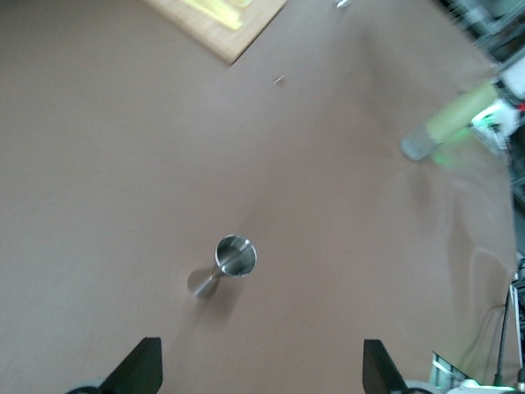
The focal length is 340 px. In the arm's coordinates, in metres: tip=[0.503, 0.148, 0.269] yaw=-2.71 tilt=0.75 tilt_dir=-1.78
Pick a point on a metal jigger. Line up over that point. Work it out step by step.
Metal jigger: at (236, 255)
Where the gripper would land: (157, 375)
Gap right in the image: about 0.055 m
Gap up in the image: about 0.124 m
Image right, in the arm's axes = (cos(yaw), sin(yaw)) = (cos(-2.71), sin(-2.71)) = (-0.908, -0.418)
Image up, in the arm's axes = (-sin(yaw), cos(yaw)) = (0.418, -0.908)
Move = gap right * image right + gap up * image up = 0.055 * (-0.908, -0.418) + 0.124 * (0.418, -0.908) = (0.002, -0.136) m
Target = tip + move = (0.503, 0.148) + (0.002, -0.136) = (0.505, 0.012) m
Distance to move = sqrt(0.002^2 + (-0.136)^2) = 0.136 m
Lined up already (within 0.02 m)? 0.136 >= 0.02, so no
